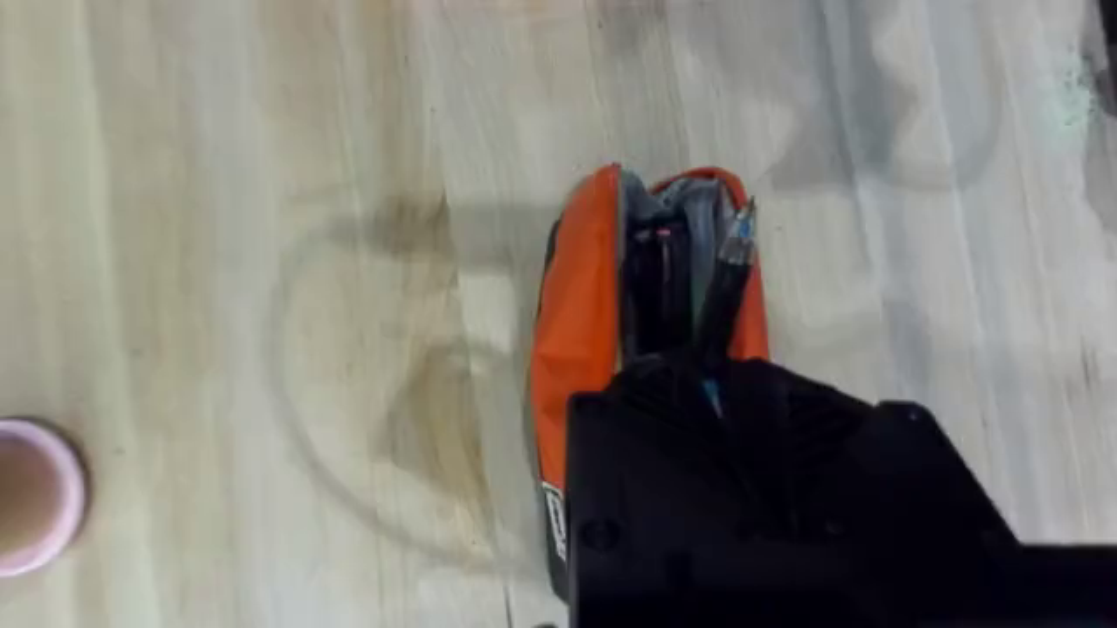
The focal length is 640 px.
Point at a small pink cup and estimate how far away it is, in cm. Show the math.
Position in the image: (27, 498)
Edges: (46, 421), (46, 564)
Apparent size = 564 − 421 = 143 px
Real size ≈ 7.3 cm
Distance = focal length × real size / apparent size = 640 × 7.3 / 143 = 32.7 cm
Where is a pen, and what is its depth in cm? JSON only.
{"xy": [728, 276], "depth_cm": 19.0}
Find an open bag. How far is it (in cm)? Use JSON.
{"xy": [585, 356], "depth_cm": 26.5}
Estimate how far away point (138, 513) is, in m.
0.339
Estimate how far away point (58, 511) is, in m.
0.328
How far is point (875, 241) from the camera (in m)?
0.353
